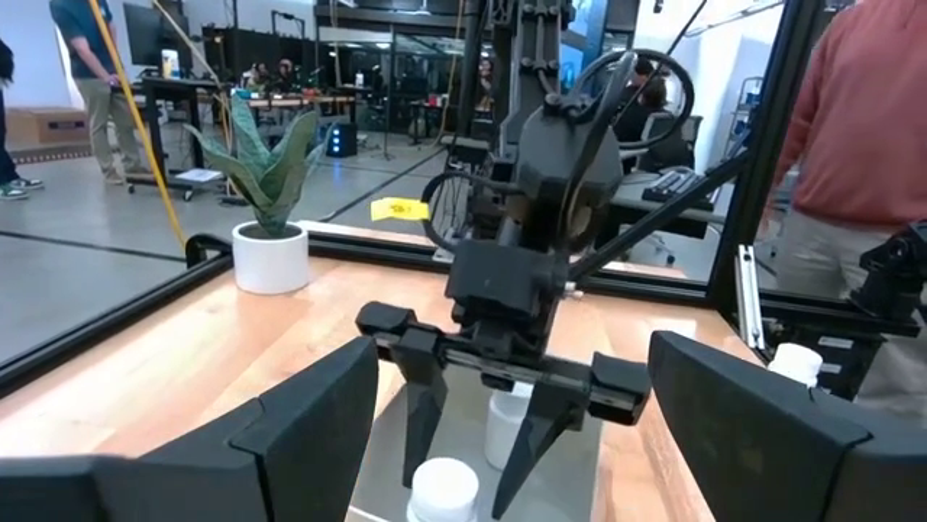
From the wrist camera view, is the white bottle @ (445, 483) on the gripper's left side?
Yes
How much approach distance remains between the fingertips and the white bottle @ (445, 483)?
It's 10.0 centimeters.
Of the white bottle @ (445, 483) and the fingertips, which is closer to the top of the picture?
The fingertips are nearer the top of the picture than the white bottle @ (445, 483).
